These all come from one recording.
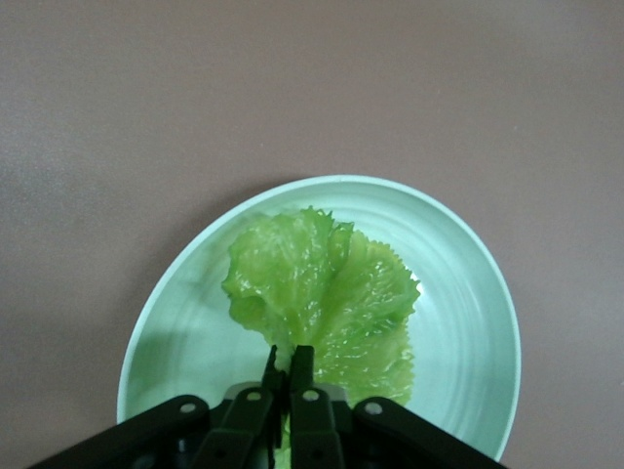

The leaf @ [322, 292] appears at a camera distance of 154mm.
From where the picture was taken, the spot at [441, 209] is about 179mm away.
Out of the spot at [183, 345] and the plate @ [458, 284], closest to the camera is the spot at [183, 345].
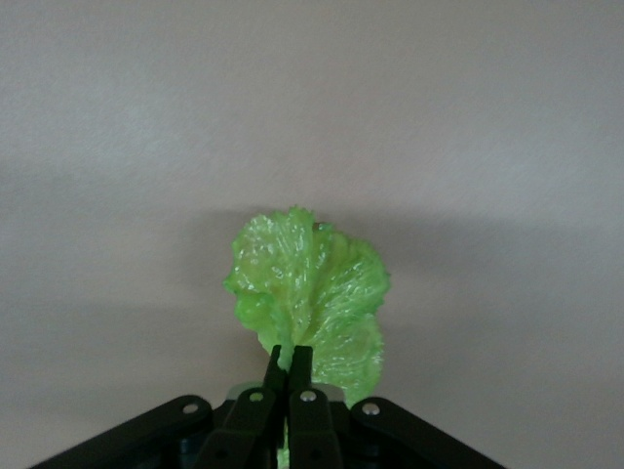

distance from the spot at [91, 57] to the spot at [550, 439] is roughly 354mm
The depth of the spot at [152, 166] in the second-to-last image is 172mm.
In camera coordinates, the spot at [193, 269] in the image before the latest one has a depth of 157mm.
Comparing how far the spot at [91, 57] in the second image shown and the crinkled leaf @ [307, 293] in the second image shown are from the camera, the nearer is the crinkled leaf @ [307, 293] in the second image shown.
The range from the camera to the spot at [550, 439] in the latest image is 247mm.
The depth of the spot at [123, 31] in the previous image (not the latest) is 166mm.
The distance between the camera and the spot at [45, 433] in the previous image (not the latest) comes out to 163mm.
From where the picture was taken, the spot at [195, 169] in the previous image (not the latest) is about 177mm away.
